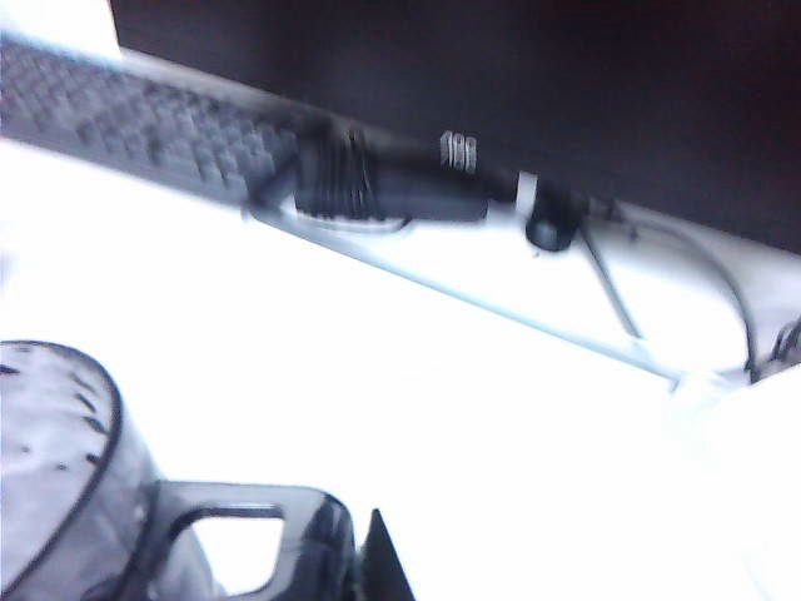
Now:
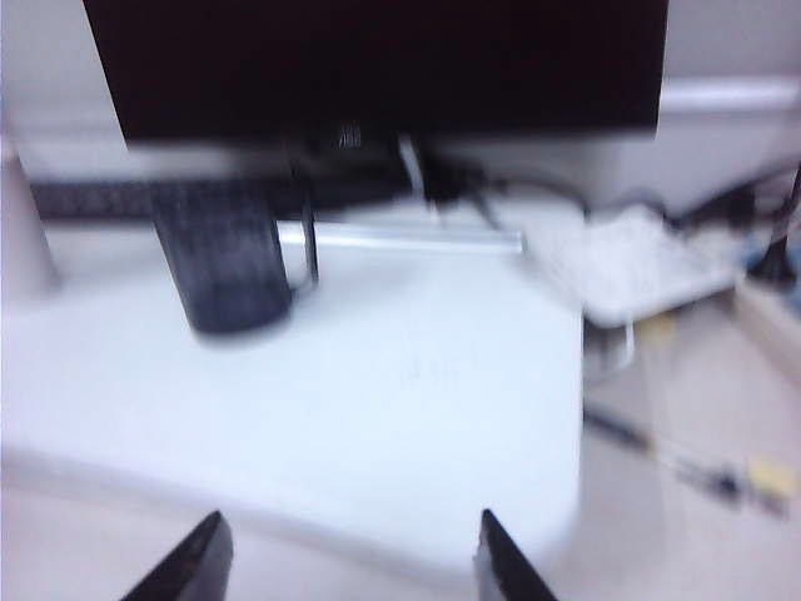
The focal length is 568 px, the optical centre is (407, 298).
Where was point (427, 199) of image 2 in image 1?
[529, 231]
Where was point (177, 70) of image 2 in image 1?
out of view
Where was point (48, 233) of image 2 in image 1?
out of view
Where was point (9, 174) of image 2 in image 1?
out of view
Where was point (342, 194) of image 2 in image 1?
[417, 204]
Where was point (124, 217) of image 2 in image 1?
[104, 164]
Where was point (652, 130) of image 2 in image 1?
out of view
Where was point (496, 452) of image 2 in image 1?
out of view
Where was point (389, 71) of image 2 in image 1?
[555, 83]
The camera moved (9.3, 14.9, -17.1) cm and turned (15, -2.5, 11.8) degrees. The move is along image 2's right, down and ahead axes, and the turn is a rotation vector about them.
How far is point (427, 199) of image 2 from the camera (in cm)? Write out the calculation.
Match in image 1: (529, 231)
Lens distortion: small
Without the rotation = (529, 231) rotated by (-15, 2.5, -11.8) degrees = (554, 353)
Disparity in y = 353 - 199 = 154 px
Pixels from centre = 353 - 298 = 55 px
Depth = (focal length * move down - pixels from centre * move ahead) / disparity = (568 * 14.9 - 55 * (-17.1)) / 154 = (8463.2 - (-940.5)) / 154 = 9403.7 / 154 = 61.1 cm
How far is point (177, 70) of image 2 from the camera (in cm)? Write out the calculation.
Match in image 1: out of view, so can't triangulate
Depth by eye: about 56.1 cm
